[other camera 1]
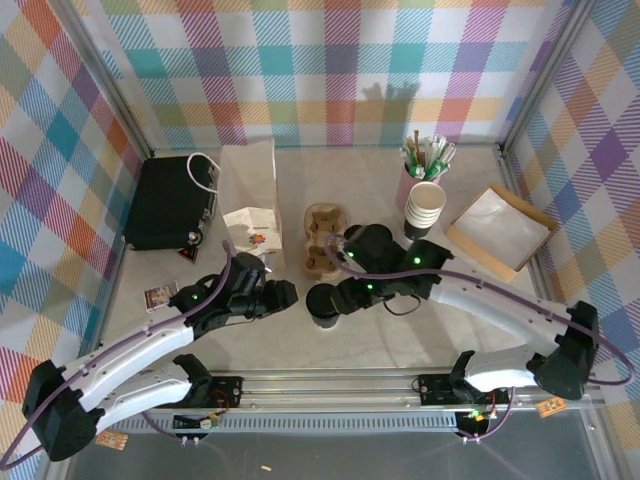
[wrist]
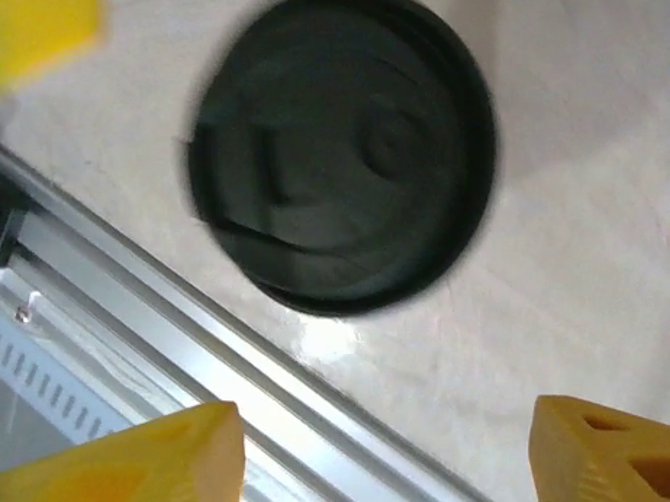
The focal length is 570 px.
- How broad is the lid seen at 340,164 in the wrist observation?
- 7.8 cm
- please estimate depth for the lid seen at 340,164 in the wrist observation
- 14.0 cm
